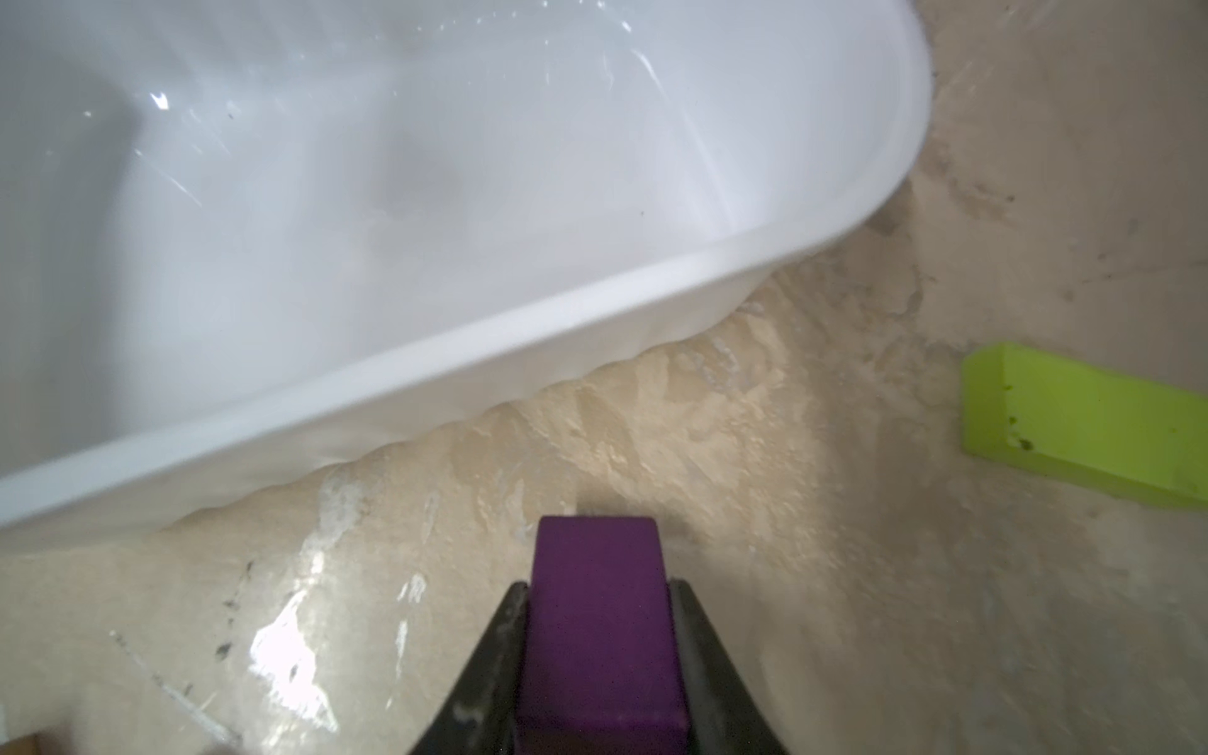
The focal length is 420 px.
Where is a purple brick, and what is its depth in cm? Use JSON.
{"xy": [581, 622], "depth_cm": 8.3}
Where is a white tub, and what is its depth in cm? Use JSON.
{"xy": [350, 216], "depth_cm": 14.2}
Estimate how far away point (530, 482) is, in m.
0.120
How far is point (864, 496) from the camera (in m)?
0.124
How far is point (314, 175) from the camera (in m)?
0.145
